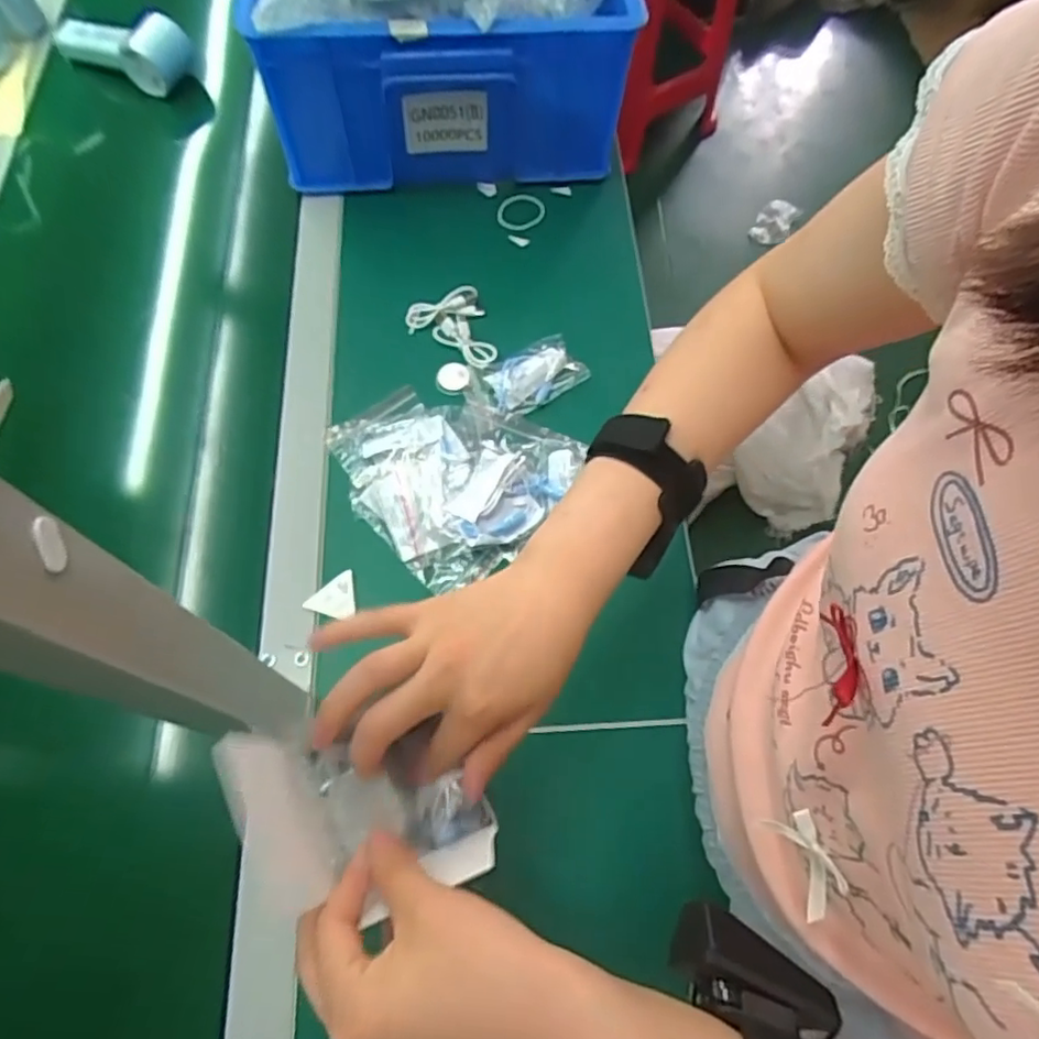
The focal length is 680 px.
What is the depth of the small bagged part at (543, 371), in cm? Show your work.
Opposite edges: (497, 409), (583, 362)
True size ≈ 8.7 cm
Size in pixels = sqrt((583 - 497)^2 + (409 - 362)^2) = 98 px
Depth = focal length * true size / size in pixels = 680 * 8.7 / 98 = 60.4 cm
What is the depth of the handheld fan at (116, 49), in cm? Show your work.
Opposite edges: (67, 19), (190, 74)
True size ≈ 14.2 cm
Size in pixels = sqrt((190 - 67)^2 + (74 - 19)^2) = 135 px
Depth = focal length * true size / size in pixels = 680 * 14.2 / 135 = 71.5 cm
